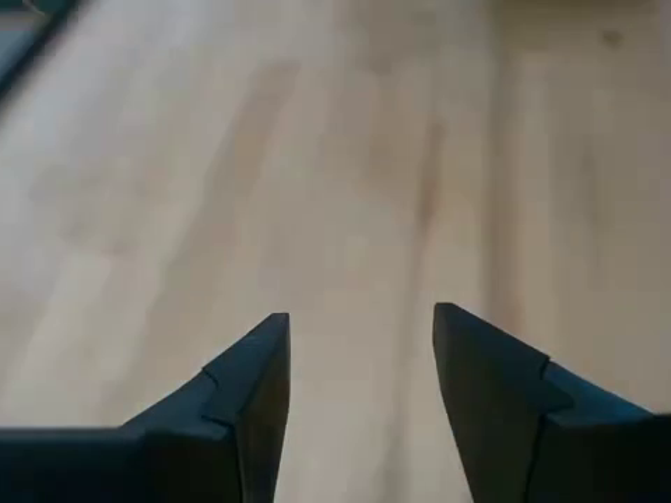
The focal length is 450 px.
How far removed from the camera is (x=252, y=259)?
343mm

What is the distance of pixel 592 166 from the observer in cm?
36.1

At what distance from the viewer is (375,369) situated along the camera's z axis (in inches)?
11.54

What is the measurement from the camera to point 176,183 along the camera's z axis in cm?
38.9

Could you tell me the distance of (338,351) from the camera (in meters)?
0.301

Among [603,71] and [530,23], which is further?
[530,23]

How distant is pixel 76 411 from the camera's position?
0.293m

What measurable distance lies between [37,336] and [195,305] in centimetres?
12.3

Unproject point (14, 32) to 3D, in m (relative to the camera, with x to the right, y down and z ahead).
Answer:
(-1.609, -1.098, 2.160)

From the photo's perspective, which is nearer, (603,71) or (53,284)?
(53,284)

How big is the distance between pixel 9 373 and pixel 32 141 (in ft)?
0.807

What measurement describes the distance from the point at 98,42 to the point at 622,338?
58.9cm

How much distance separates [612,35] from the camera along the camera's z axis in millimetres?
435

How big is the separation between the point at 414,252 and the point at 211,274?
152mm

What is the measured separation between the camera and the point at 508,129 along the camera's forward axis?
1.272ft

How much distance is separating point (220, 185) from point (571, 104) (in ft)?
1.003

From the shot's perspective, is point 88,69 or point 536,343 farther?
point 88,69

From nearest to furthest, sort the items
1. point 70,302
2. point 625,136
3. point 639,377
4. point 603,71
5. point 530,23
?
1. point 639,377
2. point 70,302
3. point 625,136
4. point 603,71
5. point 530,23

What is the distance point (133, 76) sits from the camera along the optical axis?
474 millimetres

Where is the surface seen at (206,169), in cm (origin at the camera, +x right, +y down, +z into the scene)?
(-11.5, -7.2, 39.5)

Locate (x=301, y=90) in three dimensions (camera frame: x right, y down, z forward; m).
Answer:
(-0.034, -0.155, 0.436)

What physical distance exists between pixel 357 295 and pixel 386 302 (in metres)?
0.021

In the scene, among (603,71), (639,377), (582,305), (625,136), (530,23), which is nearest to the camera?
(639,377)
